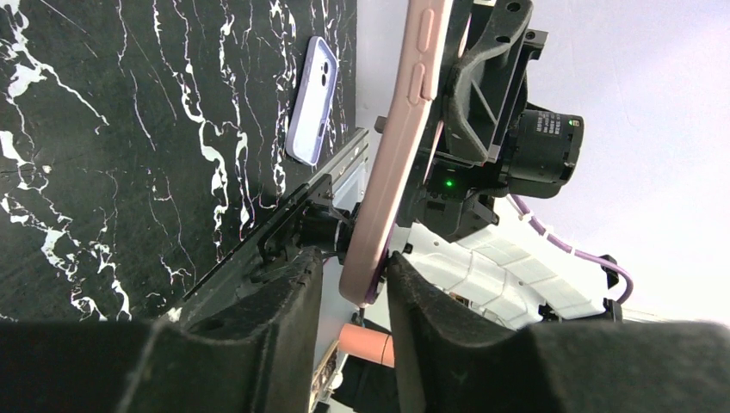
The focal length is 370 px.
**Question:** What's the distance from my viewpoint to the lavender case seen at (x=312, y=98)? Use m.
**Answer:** around 0.478 m

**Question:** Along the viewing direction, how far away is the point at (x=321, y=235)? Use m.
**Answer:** around 0.483 m

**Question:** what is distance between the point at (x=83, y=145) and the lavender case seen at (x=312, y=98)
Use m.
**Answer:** around 0.304 m

